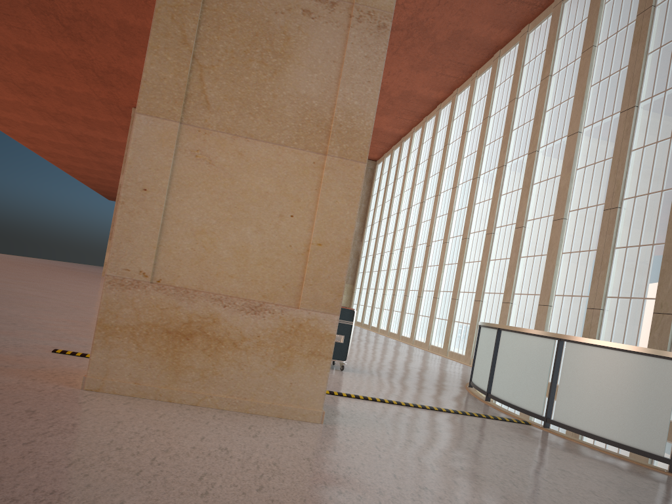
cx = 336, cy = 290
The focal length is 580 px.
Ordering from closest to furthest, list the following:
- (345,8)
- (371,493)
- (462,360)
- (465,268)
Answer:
(371,493) < (345,8) < (462,360) < (465,268)

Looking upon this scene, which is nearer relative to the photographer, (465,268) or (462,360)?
(462,360)

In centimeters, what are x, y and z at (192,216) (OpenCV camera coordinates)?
(-184, -95, 745)

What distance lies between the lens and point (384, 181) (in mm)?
57863

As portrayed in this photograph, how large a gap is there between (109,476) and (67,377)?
3828 millimetres

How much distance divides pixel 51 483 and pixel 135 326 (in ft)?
11.0

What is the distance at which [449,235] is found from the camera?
118 ft

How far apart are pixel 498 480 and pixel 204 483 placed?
3.40 metres

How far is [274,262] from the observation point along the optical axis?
300 inches

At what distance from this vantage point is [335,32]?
773cm

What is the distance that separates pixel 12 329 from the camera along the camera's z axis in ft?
37.0

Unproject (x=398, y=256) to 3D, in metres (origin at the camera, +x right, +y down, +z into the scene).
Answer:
(5.07, -2.76, 47.46)

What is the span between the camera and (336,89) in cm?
774

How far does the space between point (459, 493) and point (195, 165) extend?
5.01 meters

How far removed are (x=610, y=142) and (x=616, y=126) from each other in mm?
586

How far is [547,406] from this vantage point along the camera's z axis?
35.0 feet

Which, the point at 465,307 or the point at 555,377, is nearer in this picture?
the point at 555,377

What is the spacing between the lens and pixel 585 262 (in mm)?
21181

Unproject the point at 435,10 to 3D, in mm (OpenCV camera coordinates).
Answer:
(5142, -14442, 30033)

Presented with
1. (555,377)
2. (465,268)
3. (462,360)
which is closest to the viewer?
(555,377)

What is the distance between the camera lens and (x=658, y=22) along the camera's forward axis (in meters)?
19.5

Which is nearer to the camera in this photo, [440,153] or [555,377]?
[555,377]

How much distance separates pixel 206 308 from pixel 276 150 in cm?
225
